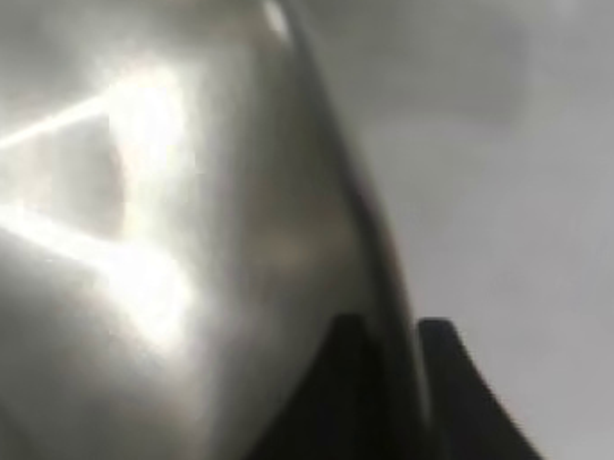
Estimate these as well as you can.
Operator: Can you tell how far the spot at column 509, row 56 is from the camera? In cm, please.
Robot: 17.0 centimetres
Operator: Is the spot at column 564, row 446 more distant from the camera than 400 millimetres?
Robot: No
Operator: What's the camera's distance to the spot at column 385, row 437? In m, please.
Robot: 0.099 metres
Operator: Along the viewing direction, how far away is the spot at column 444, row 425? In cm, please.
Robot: 9.4 centimetres
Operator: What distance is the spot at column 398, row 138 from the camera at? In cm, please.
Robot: 18.0 centimetres
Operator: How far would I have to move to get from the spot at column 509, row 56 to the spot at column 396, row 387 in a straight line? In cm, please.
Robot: 8.9 centimetres
